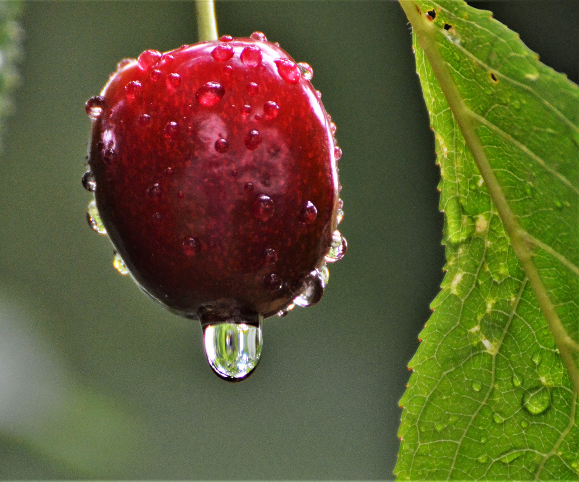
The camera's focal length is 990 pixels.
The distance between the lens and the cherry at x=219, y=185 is eight centimetres.
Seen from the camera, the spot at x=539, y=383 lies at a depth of nine centimetres.
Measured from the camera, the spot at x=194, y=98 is eight centimetres away.
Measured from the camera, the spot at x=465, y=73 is nine centimetres away.
